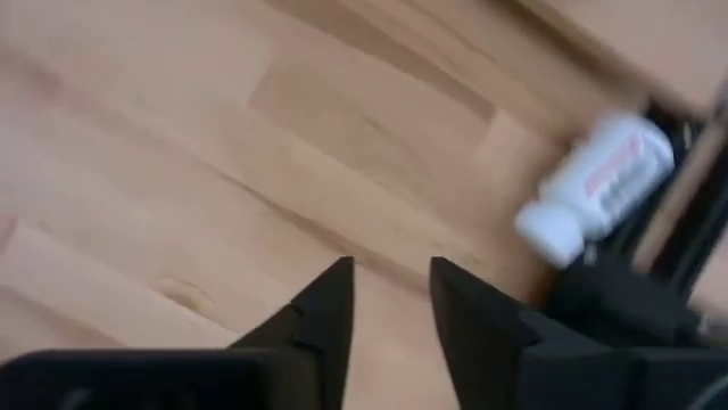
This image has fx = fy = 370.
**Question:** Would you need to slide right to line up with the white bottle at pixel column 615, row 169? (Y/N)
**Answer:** Y

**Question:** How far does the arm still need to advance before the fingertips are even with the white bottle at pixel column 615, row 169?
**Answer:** I'd say 12.1 centimetres.

